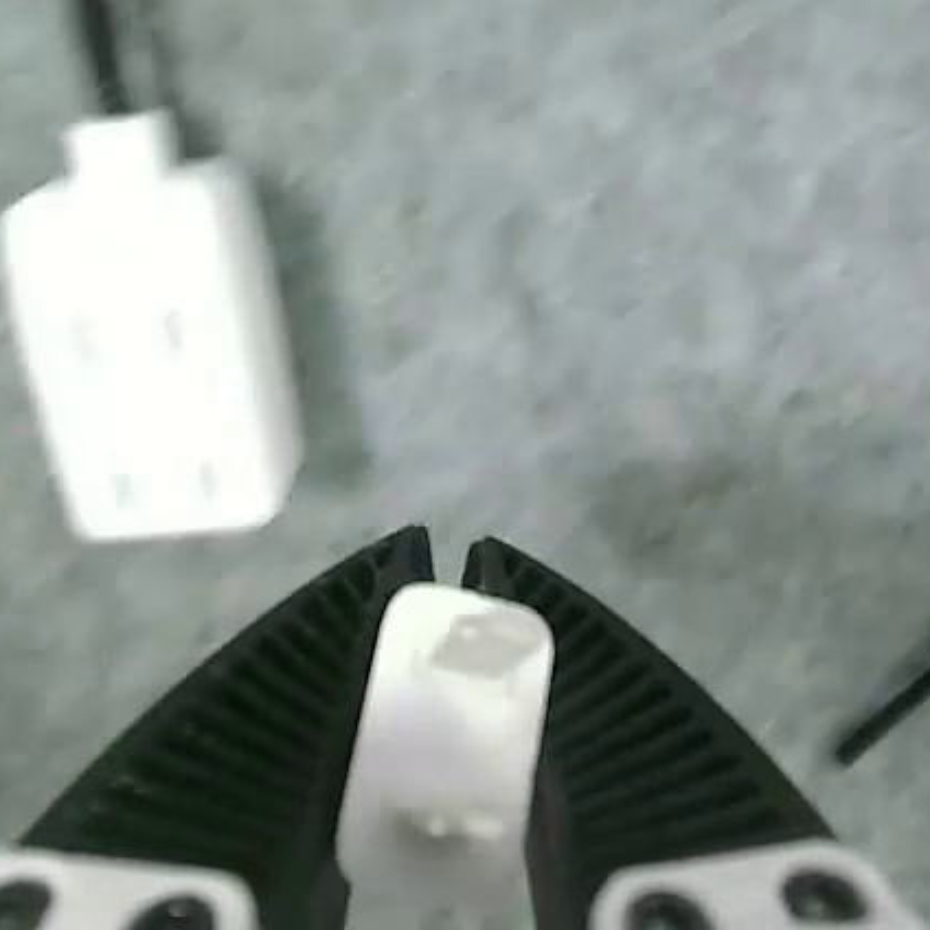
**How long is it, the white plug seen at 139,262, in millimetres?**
Roughly 57 millimetres

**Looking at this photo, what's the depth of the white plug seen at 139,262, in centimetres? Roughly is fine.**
Roughly 13 centimetres

